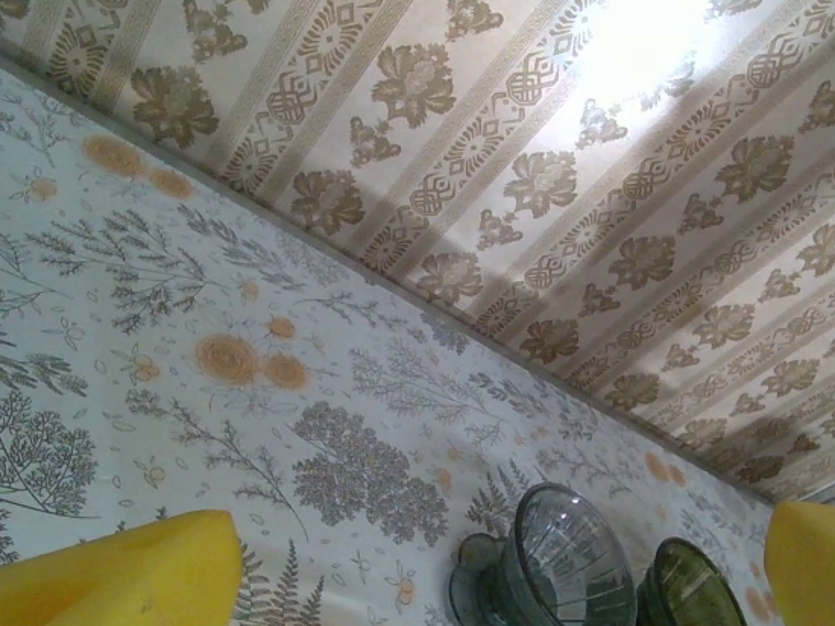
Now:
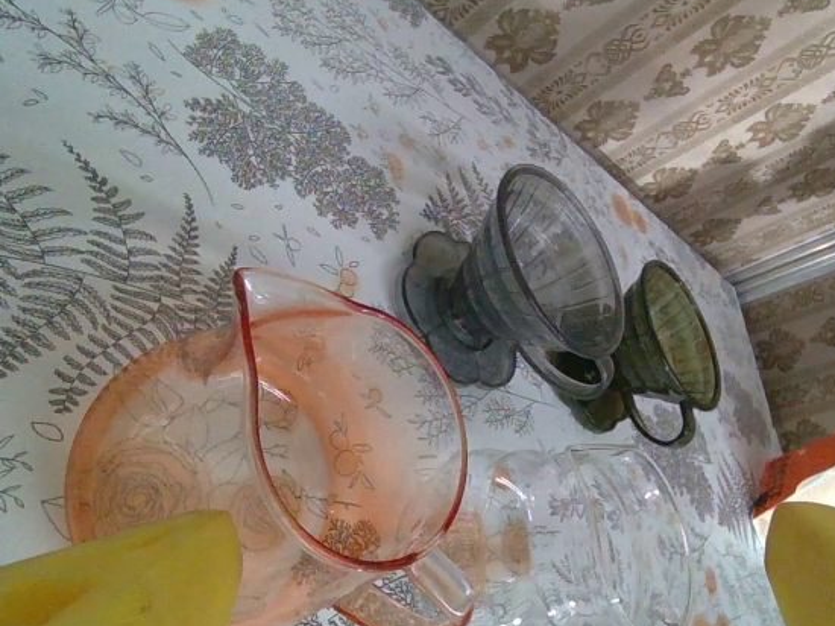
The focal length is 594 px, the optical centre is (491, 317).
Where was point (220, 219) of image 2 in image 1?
[313, 554]
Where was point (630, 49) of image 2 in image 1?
[640, 337]
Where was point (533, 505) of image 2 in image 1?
out of view
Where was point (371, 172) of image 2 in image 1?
[425, 489]
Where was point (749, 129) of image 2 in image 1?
[763, 384]
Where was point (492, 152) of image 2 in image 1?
[528, 444]
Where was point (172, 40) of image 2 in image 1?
[286, 421]
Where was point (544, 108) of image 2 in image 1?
[576, 386]
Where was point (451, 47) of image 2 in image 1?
[490, 361]
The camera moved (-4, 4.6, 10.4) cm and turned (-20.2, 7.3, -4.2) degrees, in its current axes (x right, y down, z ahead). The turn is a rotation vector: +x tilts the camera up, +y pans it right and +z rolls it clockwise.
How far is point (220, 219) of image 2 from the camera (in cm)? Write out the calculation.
Match in image 1: (313, 554)
Lens distortion: small
Corrected for the turn = (313, 554) rotated by (20.2, -7.3, 4.2) degrees = (233, 323)
Shift in y = 323 - 219 = 104 px
Pixels from centre = 323 - 317 = 6 px
Depth = (focal length * move down - pixels from centre * move ahead) / shift = (594 * 4.6 - 6 * 10.4) / 104 = (2732.4 - 62.4) / 104 = 2670 / 104 = 25.7 cm
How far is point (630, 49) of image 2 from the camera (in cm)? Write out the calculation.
Match in image 1: (640, 337)
Lens distortion: small
Corrected for the turn = (640, 337) rotated by (20.2, -7.3, 4.2) degrees = (572, 132)
Shift in y = 132 - 49 = 83 px
Pixels from centre = 132 - 317 = -185 px
Depth = (focal length * move down - pixels from centre * move ahead) / shift = (594 * 4.6 - (-185) * 10.4) / 83 = (2732.4 - (-1924)) / 83 = 4656.4 / 83 = 56.1 cm
